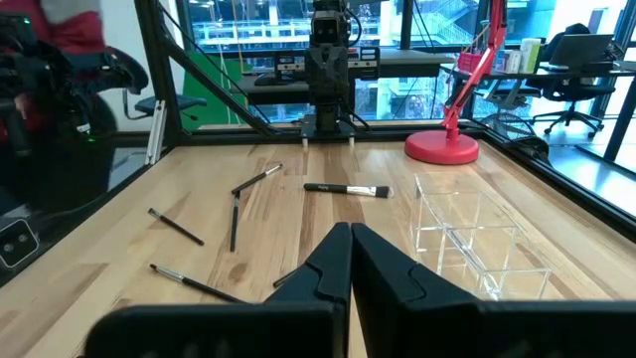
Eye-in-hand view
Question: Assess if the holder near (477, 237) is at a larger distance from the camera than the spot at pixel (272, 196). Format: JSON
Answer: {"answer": false}

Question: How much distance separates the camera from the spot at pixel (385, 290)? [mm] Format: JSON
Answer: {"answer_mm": 69}

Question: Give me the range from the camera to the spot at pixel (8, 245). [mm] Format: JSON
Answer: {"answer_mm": 350}

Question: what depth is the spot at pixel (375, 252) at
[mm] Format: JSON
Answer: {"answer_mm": 82}

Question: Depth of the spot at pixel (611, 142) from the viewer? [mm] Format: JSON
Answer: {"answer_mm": 2655}

